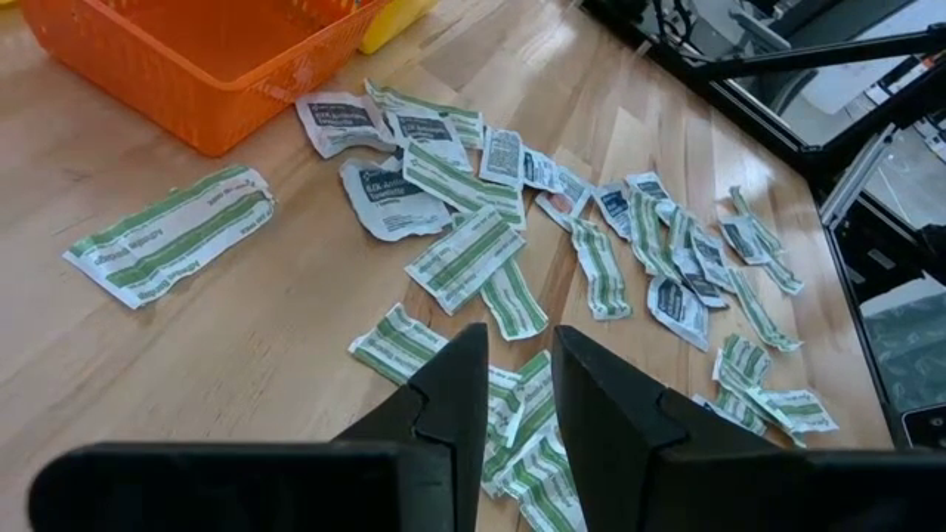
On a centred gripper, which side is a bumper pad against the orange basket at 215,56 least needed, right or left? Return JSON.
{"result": "right"}
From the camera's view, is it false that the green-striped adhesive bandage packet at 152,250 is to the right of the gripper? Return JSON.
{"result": "yes"}
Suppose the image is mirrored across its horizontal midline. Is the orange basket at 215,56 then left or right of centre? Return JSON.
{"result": "left"}
